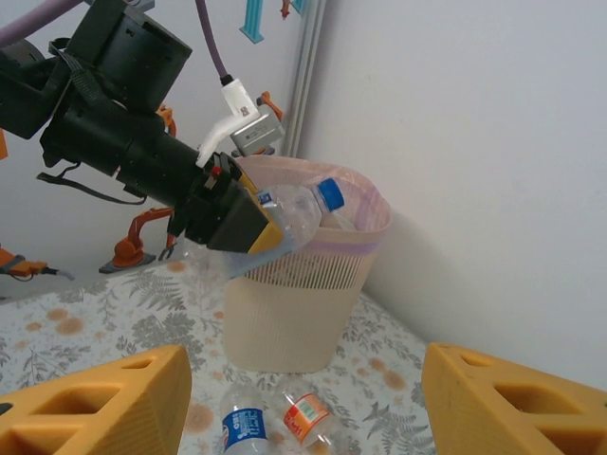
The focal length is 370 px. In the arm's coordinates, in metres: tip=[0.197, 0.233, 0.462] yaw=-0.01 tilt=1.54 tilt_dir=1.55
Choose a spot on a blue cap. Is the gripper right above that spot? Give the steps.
Blue cap: pixel (330, 193)
Going straight down, the gripper lands: below the picture
Offset right in the picture ≈ 0.039 m
Offset up in the picture ≈ 0.278 m
Picture right, in the arm's axes = (cos(yaw), sin(yaw)) = (cos(-0.01), sin(-0.01)) = (1.000, -0.010)
Picture up, in the arm's axes = (-sin(yaw), cos(yaw)) = (0.010, 1.000)
Move = offset right × picture right + offset up × picture up = 0.039 × (1.000, -0.010) + 0.278 × (0.010, 1.000) = (0.042, 0.278) m
Target = tip + move = (0.197, 0.233) + (0.042, 0.278) = (0.239, 0.511) m
Distance to move = √(0.042² + 0.278²) = 0.281 m
Lined up (within 0.02 m)? 0.281 ≥ 0.02, so no
